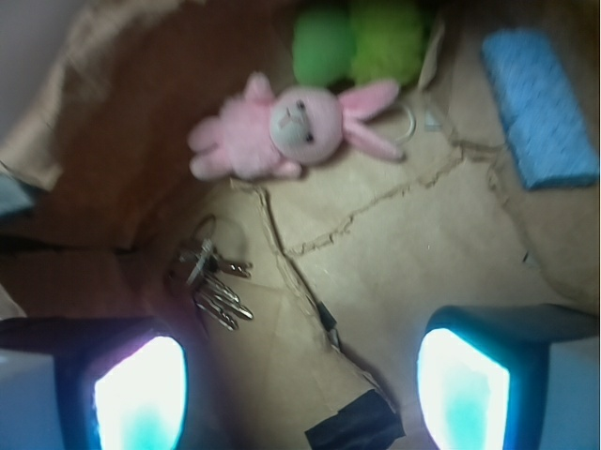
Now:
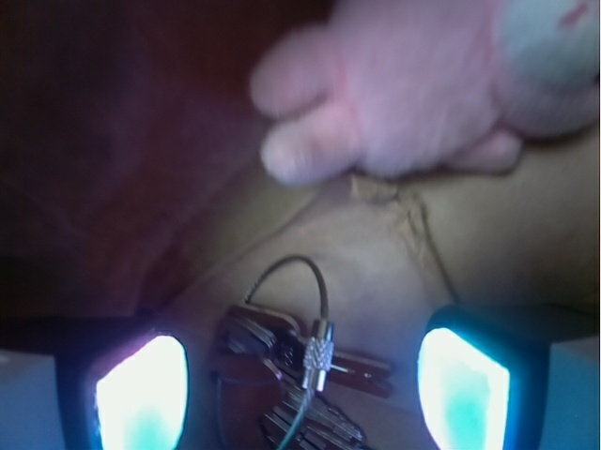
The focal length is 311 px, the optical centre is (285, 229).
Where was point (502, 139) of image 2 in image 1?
[289, 163]
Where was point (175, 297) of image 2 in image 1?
[152, 239]
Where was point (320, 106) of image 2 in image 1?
[213, 149]
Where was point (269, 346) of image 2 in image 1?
[197, 259]
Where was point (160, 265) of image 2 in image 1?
[146, 220]
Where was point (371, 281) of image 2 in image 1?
[244, 227]
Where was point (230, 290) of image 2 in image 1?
[181, 234]
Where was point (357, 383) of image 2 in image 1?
[235, 274]
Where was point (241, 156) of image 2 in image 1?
[188, 166]
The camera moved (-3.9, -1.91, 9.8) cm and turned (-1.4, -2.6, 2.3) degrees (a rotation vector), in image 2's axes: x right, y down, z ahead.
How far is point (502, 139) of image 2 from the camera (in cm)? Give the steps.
Match in image 1: (289, 163)
Lens distortion: too large to triangulate
Depth ≈ 6.3 cm
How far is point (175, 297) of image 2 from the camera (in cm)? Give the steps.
Match in image 1: (152, 239)
Lens distortion: small
Corrected for the turn = (152, 239) rotated by (1.4, 2.6, -2.3) degrees = (169, 236)
Shift in y = 236 − 297 = -61 px
Pixels from centre = 236 − 229 = 7 px
Depth = (focal length × move down − pixels from centre × move ahead) ÷ shift = (311 × (-1.91) − 7 × 9.8) ÷ (-61) = (-594.01 − 68.6) ÷ (-61) = -662.61 ÷ (-61) = 10.9 cm
